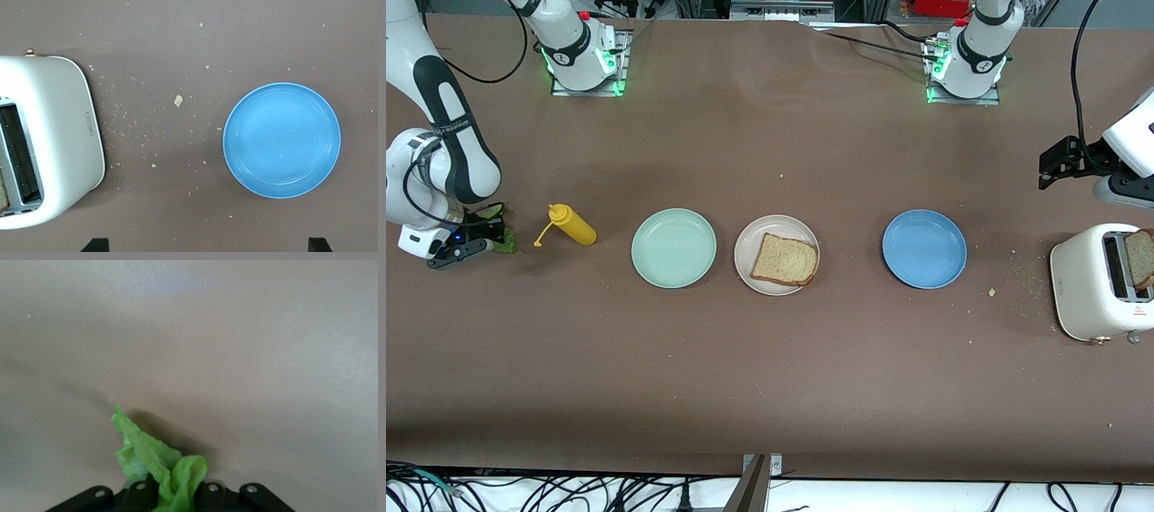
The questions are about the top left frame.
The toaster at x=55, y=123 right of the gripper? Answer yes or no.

No.

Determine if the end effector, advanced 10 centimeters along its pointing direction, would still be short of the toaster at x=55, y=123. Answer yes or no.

Yes.

